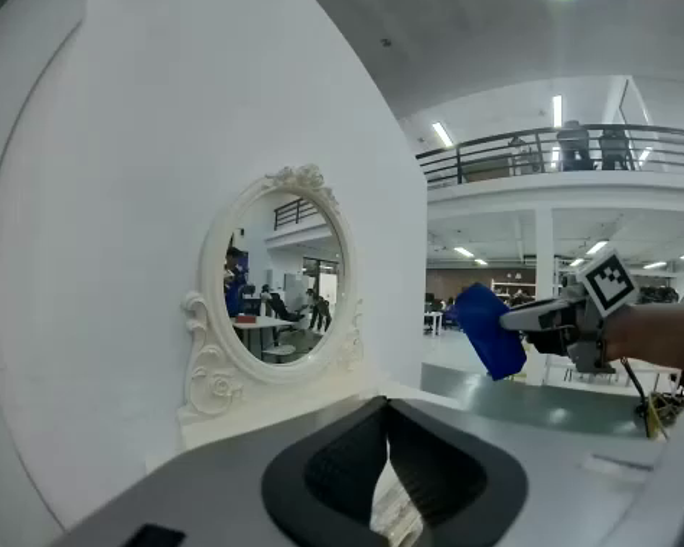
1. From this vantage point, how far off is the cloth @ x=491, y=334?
approximately 10.8 in
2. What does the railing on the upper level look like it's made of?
Dark painted metal
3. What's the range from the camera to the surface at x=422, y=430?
approximately 2.7 in
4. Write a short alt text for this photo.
A wide-angle view of an ornate oval mirror by a white wall, with a hand-held gripper holding something blue in a large two-level workspace.
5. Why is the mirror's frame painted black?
The mirror's frame isn't black; it's a creamy white.
